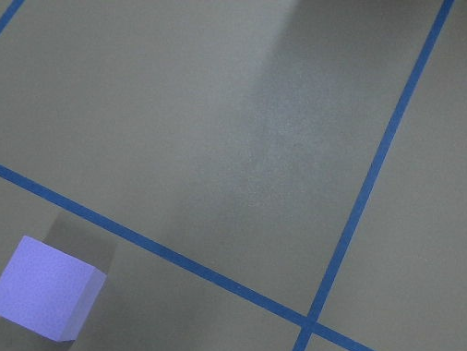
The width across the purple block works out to 3 in.
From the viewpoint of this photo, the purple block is 12 in away.
